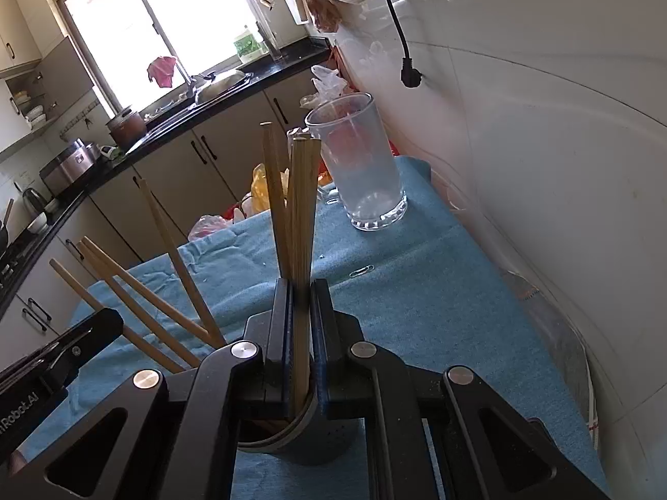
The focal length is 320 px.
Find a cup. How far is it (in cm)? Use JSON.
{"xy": [357, 155], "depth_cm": 33.2}
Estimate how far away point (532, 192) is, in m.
0.309
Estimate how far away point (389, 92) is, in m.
0.748
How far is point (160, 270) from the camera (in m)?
0.517
